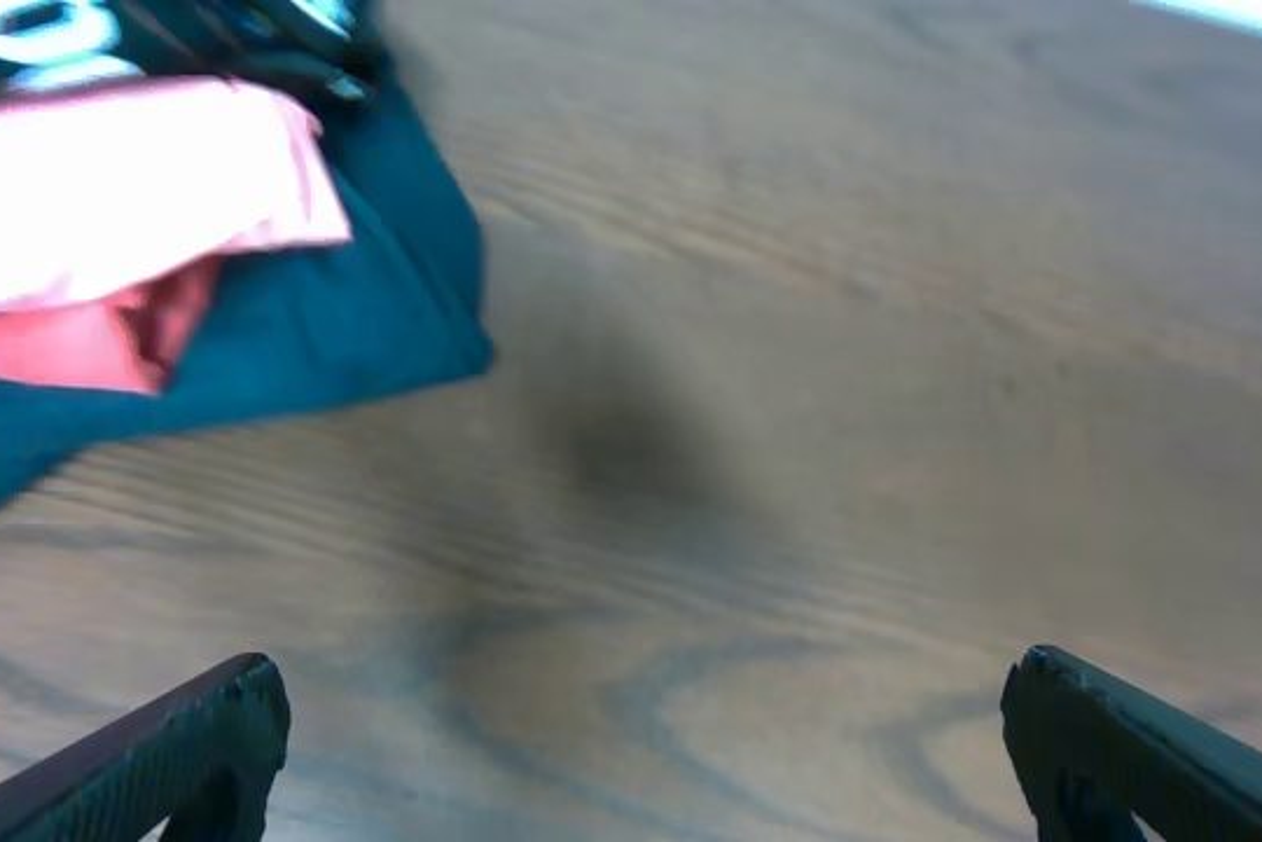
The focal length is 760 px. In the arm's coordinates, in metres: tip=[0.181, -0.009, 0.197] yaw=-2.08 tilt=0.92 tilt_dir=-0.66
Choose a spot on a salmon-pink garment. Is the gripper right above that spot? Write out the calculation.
Salmon-pink garment: at (73, 195)
Spot straight below the gripper: (531, 755)
Error right in the picture ≈ -0.148 m
Error up in the picture ≈ 0.140 m
Picture right, in the arm's axes = (cos(yaw), sin(yaw)) = (cos(-2.08), sin(-2.08)) = (-0.487, -0.873)
Picture up, in the arm's axes = (-sin(yaw), cos(yaw)) = (0.873, -0.487)
Move = error right · picture right + error up · picture up = -0.148 · (-0.487, -0.873) + 0.140 · (0.873, -0.487) = (0.194, 0.061) m
New position = tip + move = (0.181, -0.009) + (0.194, 0.061) = (0.375, 0.052) m
Length of the move = √(0.194² + 0.061²) = 0.203 m
Lined up (within 0.02 m)? 0.203 ≥ 0.02, so no
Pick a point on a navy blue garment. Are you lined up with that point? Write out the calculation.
Navy blue garment: at (340, 326)
Spot straight below the gripper: (531, 755)
Error right in the picture ≈ -0.086 m
Error up in the picture ≈ 0.148 m
Picture right, in the arm's axes = (cos(yaw), sin(yaw)) = (cos(-2.08), sin(-2.08)) = (-0.487, -0.873)
Picture up, in the arm's axes = (-sin(yaw), cos(yaw)) = (0.873, -0.487)
Move = error right · picture right + error up · picture up = -0.086 · (-0.487, -0.873) + 0.148 · (0.873, -0.487) = (0.171, 0.003) m
New position = tip + move = (0.181, -0.009) + (0.171, 0.003) = (0.352, -0.006) m
Length of the move = √(0.171² + 0.003²) = 0.171 m
Lined up (within 0.02 m)? 0.171 ≥ 0.02, so no
